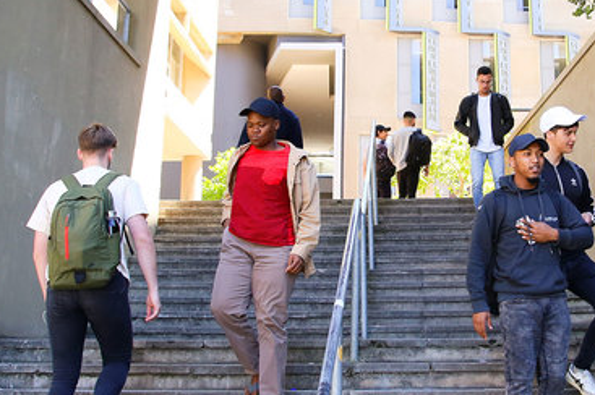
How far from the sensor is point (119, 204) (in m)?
4.26

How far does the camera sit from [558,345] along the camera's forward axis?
3845mm

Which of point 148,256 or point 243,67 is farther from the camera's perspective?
point 243,67

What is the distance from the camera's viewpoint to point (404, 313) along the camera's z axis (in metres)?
6.31

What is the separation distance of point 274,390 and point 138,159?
233 inches

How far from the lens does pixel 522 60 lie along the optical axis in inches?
1087

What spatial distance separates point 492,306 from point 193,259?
15.1 feet

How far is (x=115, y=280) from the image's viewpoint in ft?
13.7

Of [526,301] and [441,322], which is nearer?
[526,301]

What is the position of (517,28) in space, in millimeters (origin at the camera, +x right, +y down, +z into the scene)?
(7662, -5902, 27858)

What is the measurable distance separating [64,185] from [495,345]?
2.81 metres

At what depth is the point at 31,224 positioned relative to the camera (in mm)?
4230

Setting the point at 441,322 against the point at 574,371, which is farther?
the point at 441,322

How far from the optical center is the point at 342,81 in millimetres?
27293

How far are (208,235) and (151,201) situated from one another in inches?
45.9

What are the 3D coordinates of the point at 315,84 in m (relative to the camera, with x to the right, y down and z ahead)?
(0.69, -4.11, 30.24)

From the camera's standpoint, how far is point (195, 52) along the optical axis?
1893cm

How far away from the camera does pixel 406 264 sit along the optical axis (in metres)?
7.53

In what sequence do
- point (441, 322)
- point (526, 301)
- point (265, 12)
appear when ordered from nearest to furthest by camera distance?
point (526, 301), point (441, 322), point (265, 12)

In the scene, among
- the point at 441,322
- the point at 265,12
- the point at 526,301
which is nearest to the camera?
the point at 526,301

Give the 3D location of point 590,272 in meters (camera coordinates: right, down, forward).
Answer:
(1.61, 0.42, 4.37)

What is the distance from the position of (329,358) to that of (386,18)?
992 inches

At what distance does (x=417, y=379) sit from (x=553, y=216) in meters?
1.47
